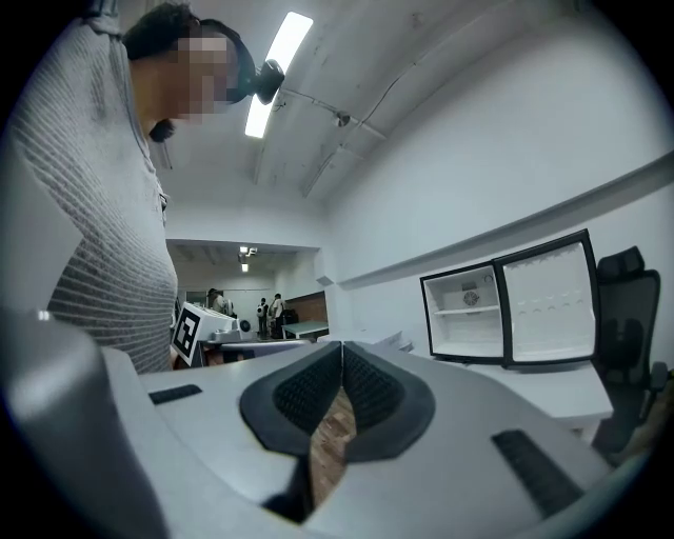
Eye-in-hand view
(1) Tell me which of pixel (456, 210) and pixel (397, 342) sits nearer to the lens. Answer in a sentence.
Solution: The nearer one is pixel (456, 210).
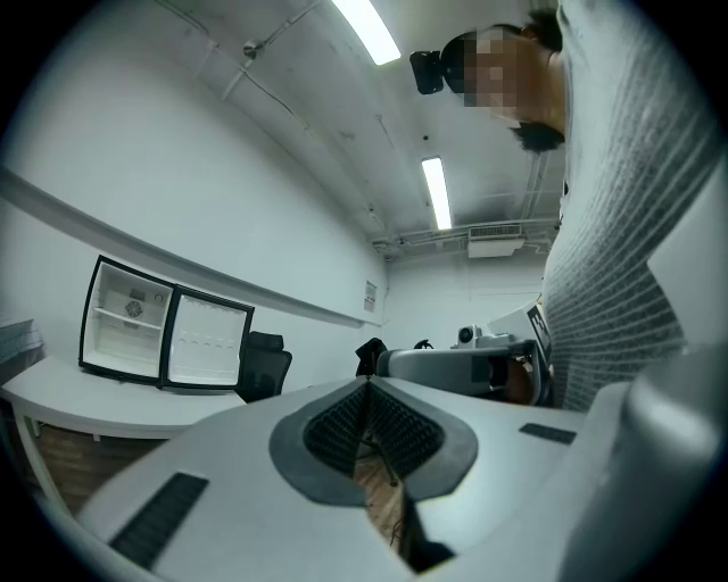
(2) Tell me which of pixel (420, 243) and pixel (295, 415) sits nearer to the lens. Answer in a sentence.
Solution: The nearer one is pixel (295, 415).
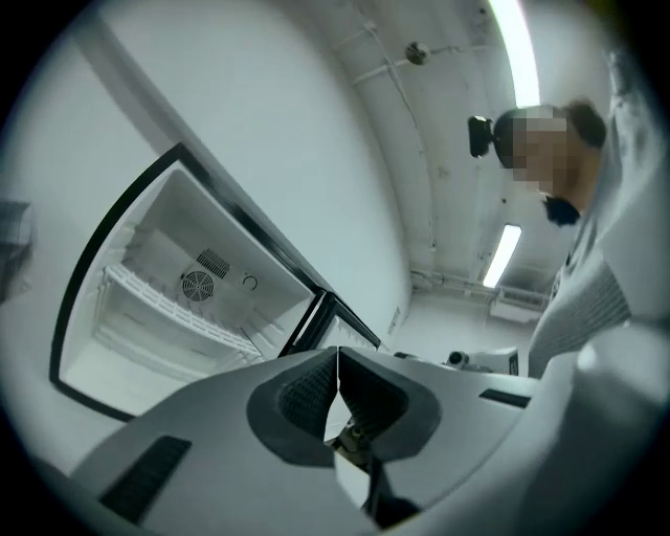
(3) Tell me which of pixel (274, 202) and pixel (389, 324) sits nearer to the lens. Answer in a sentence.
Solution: The nearer one is pixel (274, 202).
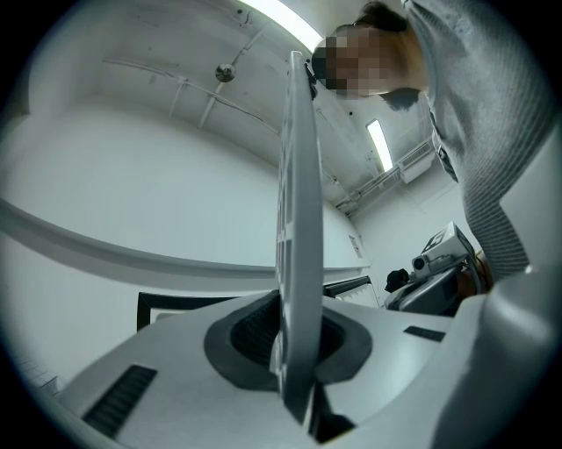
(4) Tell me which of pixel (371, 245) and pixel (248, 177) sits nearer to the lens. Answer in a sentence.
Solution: The nearer one is pixel (248, 177).
